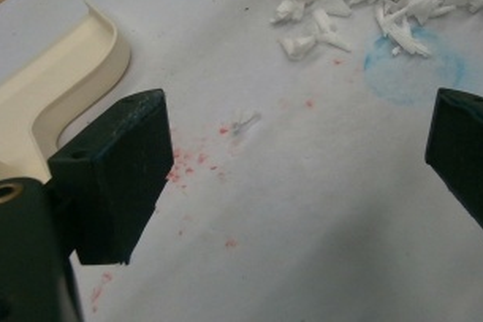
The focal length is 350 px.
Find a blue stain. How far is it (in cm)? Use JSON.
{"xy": [404, 78], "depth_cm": 16.5}
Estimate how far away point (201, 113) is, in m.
0.187
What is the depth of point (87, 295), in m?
0.146
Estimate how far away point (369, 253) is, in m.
0.126
